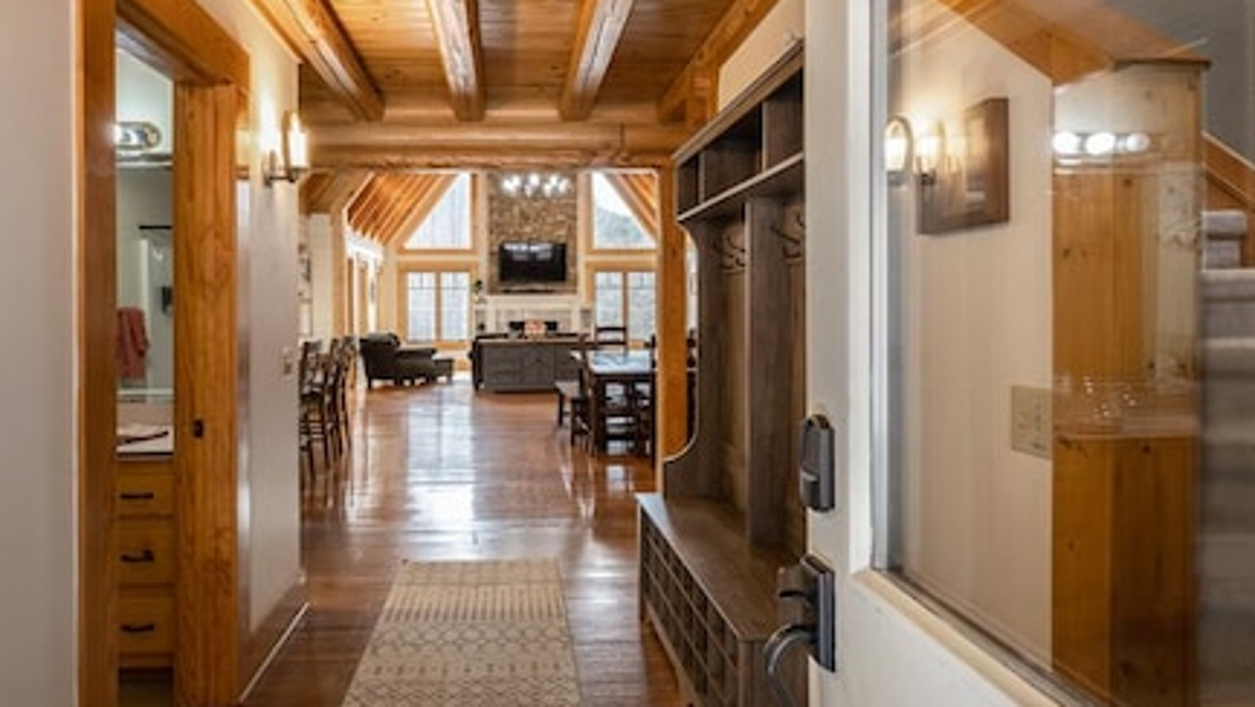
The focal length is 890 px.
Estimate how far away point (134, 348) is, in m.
3.83
